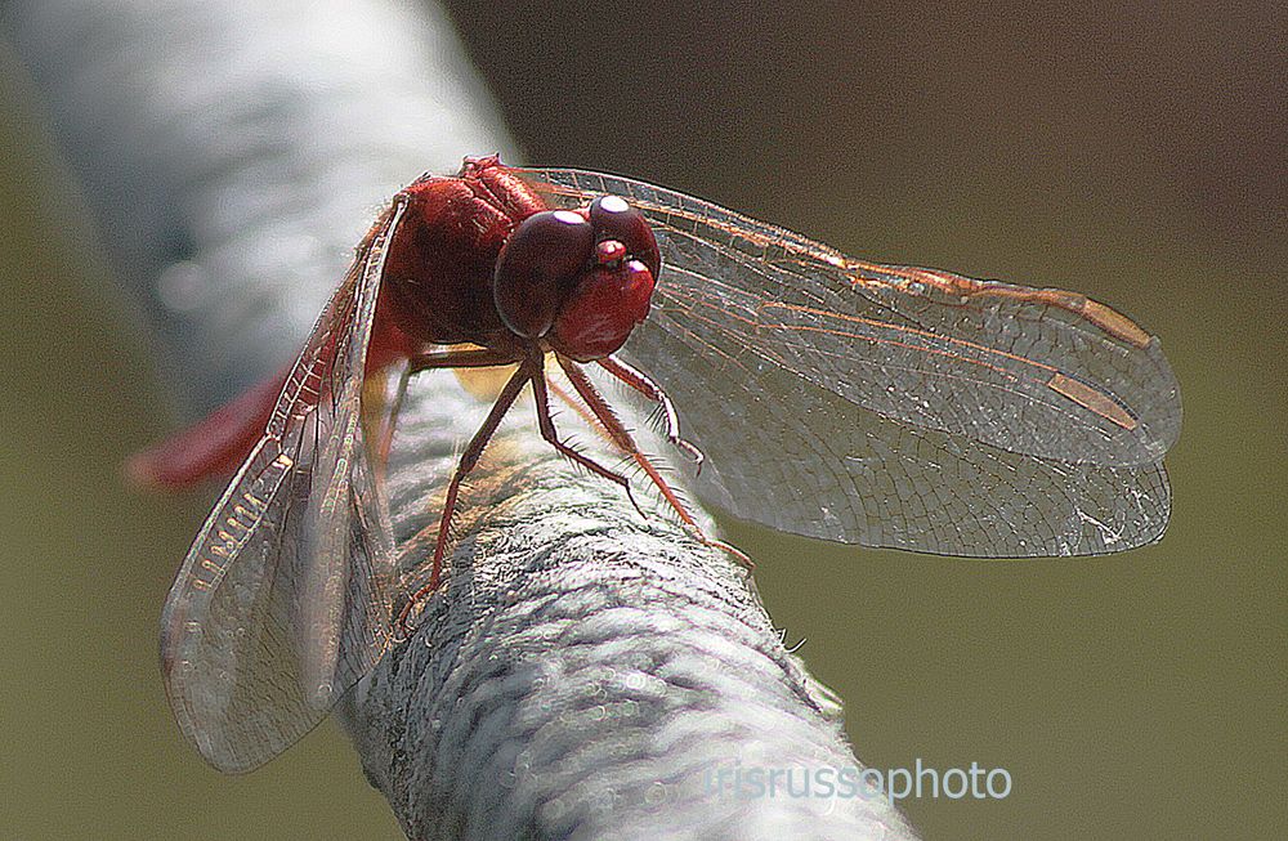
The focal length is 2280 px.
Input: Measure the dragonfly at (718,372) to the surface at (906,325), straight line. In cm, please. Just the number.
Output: 0.8
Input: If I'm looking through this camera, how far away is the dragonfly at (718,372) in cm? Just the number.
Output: 9.3
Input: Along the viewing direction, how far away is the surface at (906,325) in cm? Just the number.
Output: 9.0
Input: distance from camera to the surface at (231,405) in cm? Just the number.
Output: 8.6
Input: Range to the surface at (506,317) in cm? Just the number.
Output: 8.5
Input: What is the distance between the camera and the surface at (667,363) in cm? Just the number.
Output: 9.3
